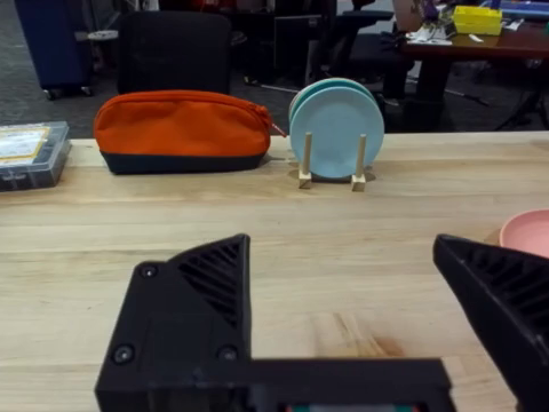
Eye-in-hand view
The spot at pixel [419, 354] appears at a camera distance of 0.35 m.
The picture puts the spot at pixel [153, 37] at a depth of 1.39 m.
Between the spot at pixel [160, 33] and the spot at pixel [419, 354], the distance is 1.35 m.
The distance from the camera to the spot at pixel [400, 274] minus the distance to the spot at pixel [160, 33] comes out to -0.97 m.
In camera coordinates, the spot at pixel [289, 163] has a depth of 0.60 m.
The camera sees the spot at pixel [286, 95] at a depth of 3.32 m.
